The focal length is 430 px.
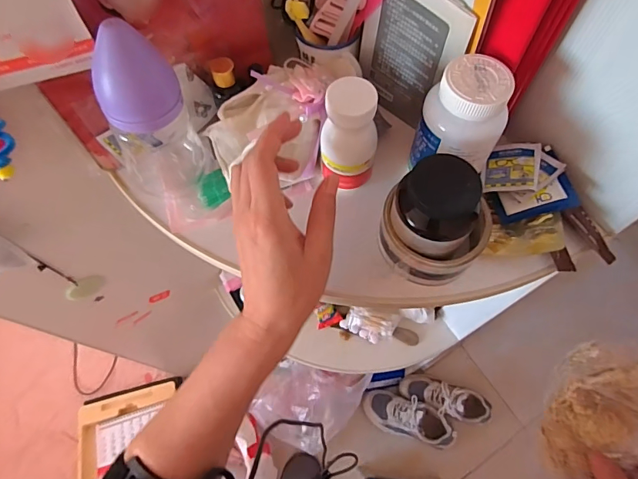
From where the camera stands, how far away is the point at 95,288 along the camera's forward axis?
0.658m

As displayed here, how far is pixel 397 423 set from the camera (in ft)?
4.280

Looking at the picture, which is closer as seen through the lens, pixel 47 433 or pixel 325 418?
pixel 325 418

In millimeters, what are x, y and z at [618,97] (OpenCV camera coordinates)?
(220, -105, 302)

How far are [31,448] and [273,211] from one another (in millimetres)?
1526

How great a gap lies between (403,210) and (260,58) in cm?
21.7

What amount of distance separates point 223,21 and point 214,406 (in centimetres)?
30.7

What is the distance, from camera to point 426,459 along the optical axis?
134.5 cm

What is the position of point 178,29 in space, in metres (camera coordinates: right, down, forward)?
(-0.118, -0.178, 0.349)

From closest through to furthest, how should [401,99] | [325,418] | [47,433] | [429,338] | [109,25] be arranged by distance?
1. [109,25]
2. [401,99]
3. [429,338]
4. [325,418]
5. [47,433]

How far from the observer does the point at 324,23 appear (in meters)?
0.390

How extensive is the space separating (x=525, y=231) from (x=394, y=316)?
535 millimetres

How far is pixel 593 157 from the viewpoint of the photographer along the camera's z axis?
1.160 ft

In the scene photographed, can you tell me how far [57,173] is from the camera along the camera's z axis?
59.2cm

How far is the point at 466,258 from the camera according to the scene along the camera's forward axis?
333mm

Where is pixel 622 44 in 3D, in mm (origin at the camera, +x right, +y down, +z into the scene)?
(208, -133, 277)

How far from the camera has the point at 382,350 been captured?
88.5 centimetres

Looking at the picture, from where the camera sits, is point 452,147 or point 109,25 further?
point 452,147

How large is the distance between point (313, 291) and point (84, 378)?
55.76 inches

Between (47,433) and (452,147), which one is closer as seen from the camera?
(452,147)

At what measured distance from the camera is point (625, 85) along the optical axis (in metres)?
0.292

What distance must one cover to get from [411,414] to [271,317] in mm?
1105

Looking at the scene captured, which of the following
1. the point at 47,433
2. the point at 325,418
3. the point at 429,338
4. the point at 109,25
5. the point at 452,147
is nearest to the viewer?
the point at 109,25
